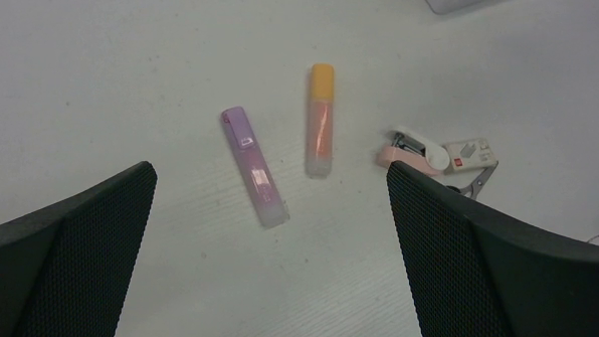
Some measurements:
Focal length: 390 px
- Nudging the scissors so it sits nearer the image's vertical centre line means moving it which way, left or right?
= left
- From the camera's view, is the claim 'the scissors is not left of the orange highlighter @ [323, 74]' mistaken?
= no
